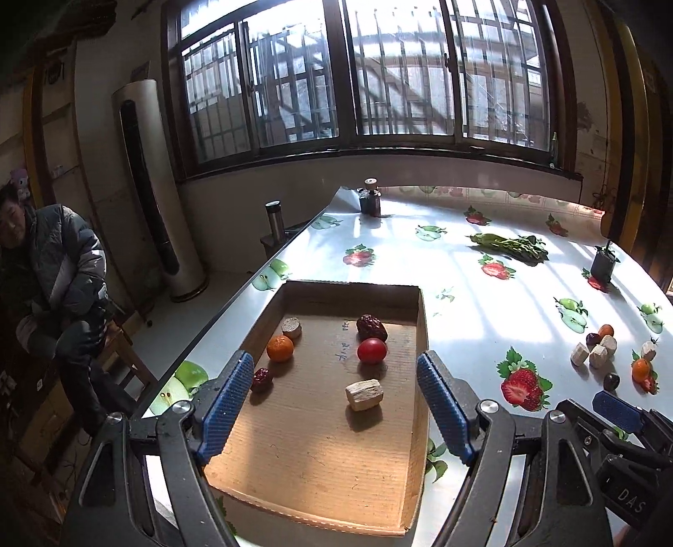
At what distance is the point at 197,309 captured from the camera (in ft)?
5.465

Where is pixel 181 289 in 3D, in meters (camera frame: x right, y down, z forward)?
(-1.193, 0.115, 1.738)

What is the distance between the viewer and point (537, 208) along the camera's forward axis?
56.4 cm

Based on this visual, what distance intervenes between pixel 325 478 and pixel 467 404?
180 mm

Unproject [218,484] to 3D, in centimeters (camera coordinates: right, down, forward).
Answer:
(-11.2, 19.9, 16.5)

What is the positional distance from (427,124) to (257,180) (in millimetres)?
1070

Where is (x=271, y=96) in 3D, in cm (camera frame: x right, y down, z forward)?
(-41.2, -113.4, 133.4)

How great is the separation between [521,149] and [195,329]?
7.367ft

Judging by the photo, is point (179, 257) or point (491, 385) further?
point (179, 257)

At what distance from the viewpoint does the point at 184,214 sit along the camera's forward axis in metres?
1.811

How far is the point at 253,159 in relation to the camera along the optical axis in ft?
5.076

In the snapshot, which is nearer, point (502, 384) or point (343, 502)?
point (343, 502)

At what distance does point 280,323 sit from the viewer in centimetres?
36.3

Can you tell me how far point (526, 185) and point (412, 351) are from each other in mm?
1305

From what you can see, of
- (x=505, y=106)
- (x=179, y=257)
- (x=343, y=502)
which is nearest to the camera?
(x=343, y=502)

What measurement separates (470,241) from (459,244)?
0.125 ft

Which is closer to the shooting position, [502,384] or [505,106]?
[502,384]

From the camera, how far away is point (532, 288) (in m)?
0.358

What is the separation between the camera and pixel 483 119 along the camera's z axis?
1052 mm

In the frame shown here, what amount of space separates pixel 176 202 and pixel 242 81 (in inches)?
38.38

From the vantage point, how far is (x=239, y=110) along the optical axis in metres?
1.425

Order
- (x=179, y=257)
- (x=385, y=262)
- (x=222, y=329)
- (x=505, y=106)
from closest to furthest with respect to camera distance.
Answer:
1. (x=222, y=329)
2. (x=385, y=262)
3. (x=505, y=106)
4. (x=179, y=257)

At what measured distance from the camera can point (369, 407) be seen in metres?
0.228
